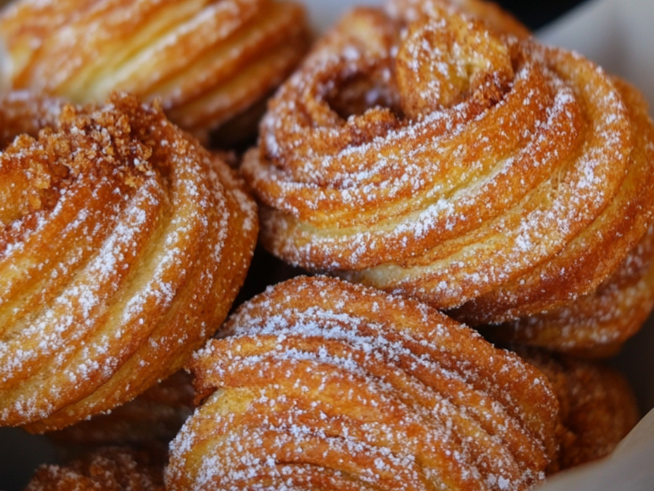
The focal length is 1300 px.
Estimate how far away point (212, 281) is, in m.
0.248
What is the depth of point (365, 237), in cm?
24.8
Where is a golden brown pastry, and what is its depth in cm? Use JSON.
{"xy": [165, 37], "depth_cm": 29.3}
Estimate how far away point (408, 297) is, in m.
0.246
